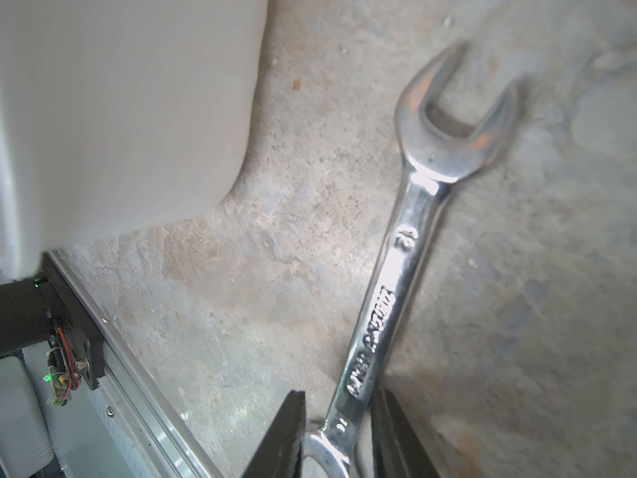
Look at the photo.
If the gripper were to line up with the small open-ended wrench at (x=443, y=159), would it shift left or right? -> Right
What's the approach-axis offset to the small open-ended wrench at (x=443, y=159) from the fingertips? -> 6 mm
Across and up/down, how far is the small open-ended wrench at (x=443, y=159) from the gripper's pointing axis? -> 24 mm to the right, 73 mm up
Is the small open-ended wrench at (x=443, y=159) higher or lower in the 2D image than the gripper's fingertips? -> Higher
